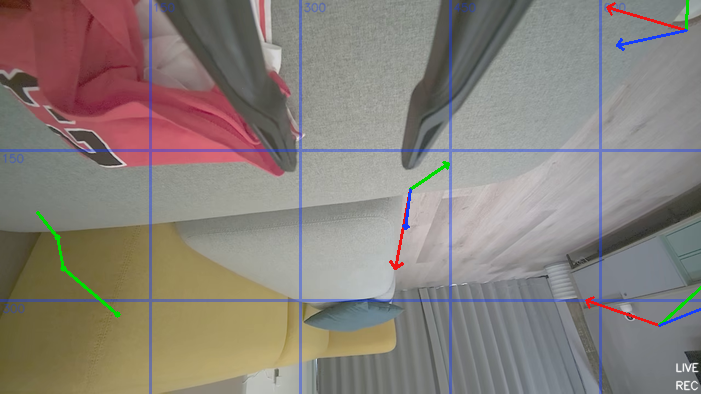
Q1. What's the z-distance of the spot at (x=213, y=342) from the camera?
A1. It's roughly 82.3 centimetres from the lens.

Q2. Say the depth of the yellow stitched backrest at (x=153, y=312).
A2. Depth: 60.7 centimetres.

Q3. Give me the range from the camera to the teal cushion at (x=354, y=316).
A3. It's about 159.0 centimetres away.

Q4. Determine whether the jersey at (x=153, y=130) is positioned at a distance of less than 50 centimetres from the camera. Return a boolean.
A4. true

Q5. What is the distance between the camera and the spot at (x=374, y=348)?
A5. 256.3 centimetres.

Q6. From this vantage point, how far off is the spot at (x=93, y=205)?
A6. That's 38.8 centimetres.

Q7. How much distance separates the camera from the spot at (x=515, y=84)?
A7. 26.1 centimetres.

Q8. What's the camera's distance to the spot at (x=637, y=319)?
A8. Somewhere near 214.7 centimetres.

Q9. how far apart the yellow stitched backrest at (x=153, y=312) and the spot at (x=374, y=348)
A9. Straight line: 244.0 centimetres.

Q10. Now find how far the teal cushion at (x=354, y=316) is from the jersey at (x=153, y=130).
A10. It's about 162.8 centimetres.

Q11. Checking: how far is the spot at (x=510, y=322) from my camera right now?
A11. Depth: 328.7 centimetres.

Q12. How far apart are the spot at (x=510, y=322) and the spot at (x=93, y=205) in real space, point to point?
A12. Best guess: 412.4 centimetres.

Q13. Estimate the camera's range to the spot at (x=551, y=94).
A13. Depth: 28.0 centimetres.

